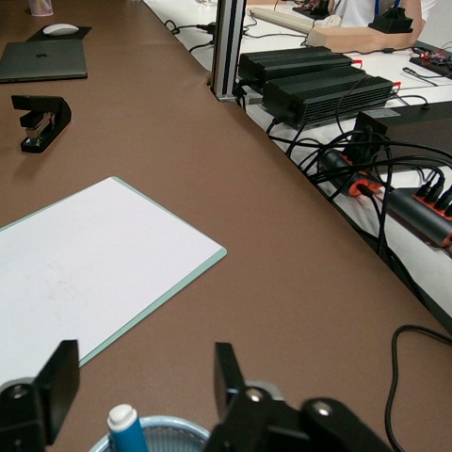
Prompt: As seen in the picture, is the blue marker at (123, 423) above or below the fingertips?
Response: below

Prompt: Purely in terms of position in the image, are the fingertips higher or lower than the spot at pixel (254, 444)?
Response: higher

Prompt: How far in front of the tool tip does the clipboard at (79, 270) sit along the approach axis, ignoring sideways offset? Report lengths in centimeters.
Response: approximately 23.8 centimeters

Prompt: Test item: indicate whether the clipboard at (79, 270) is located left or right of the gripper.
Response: left

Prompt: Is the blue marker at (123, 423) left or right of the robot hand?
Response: left

